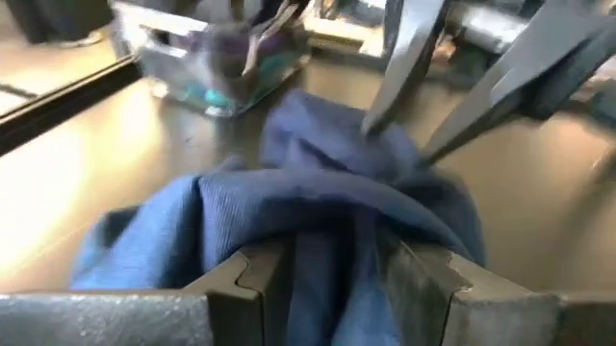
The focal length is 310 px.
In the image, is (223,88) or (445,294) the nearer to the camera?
(445,294)

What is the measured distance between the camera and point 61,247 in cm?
22.6

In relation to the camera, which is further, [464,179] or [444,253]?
[464,179]

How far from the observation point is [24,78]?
7.090 ft

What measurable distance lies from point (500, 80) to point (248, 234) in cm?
10.9

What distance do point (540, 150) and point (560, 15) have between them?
323 mm

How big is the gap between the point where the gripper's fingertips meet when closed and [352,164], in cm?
2.5

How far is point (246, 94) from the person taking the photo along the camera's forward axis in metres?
0.370

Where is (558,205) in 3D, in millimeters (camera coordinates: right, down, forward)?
(243, 28, 301)

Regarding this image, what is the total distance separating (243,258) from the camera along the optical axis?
7.1 cm

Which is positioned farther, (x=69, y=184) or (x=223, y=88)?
(x=223, y=88)

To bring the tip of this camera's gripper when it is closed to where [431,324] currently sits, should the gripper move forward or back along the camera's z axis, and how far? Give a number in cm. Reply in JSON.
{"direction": "back", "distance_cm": 4.2}

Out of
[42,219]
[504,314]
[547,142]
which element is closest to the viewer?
[504,314]

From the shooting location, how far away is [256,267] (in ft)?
0.221

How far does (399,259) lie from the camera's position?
8.3 centimetres

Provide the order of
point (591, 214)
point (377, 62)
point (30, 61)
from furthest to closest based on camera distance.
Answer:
1. point (30, 61)
2. point (377, 62)
3. point (591, 214)

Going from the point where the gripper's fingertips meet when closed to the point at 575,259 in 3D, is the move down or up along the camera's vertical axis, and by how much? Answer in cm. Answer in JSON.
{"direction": "down", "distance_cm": 4.9}

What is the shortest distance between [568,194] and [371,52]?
0.343 metres

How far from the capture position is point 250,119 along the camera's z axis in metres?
0.371

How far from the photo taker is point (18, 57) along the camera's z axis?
2.395 meters

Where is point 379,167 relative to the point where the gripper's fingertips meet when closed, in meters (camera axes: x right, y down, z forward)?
(0.016, -0.022, 0.006)

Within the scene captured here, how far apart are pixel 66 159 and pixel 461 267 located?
355 mm

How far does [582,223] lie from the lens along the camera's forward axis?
0.937ft

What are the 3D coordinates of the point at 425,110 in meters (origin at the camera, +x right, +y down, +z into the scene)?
(0.157, -0.090, 0.423)

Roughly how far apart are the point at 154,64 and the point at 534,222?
0.425 m

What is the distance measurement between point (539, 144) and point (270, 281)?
1.425 ft

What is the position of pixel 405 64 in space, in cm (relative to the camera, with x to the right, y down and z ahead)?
(4.0, -4.6, 12.9)
